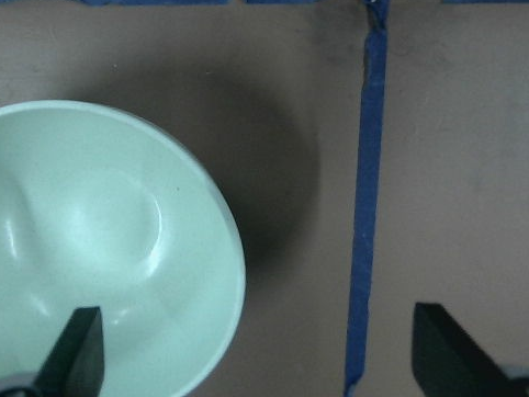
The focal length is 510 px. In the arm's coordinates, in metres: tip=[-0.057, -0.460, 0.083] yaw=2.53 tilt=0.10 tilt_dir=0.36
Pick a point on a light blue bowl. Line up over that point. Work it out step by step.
Light blue bowl: at (51, 207)
Where the gripper would land: (253, 225)
Gap right in the image ≈ -0.096 m
Gap up in the image ≈ 0.011 m
Image right, in the arm's axes = (cos(yaw), sin(yaw)) = (cos(2.53), sin(2.53)) = (-0.819, 0.574)
Image up, in the arm's axes = (-sin(yaw), cos(yaw)) = (-0.574, -0.819)
Move = gap right · image right + gap up · image up = -0.096 · (-0.819, 0.574) + 0.011 · (-0.574, -0.819) = (0.072, -0.064) m
Target = tip + move = (-0.057, -0.460) + (0.072, -0.064) = (0.015, -0.524) m
Distance to move = √(0.072² + (-0.064)²) = 0.096 m
Lined up to begin with (within 0.02 m)? 0.096 ≥ 0.02, so no
